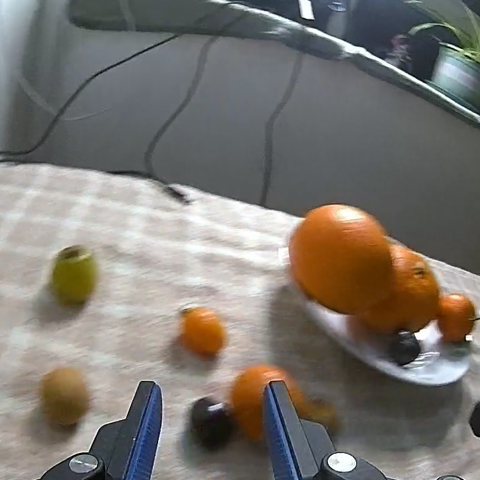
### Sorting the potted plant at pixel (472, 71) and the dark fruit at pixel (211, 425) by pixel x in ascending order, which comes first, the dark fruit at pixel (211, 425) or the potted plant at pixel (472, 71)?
the dark fruit

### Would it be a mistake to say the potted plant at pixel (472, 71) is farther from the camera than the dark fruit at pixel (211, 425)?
no

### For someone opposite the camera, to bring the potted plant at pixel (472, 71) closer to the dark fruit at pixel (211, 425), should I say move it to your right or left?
right

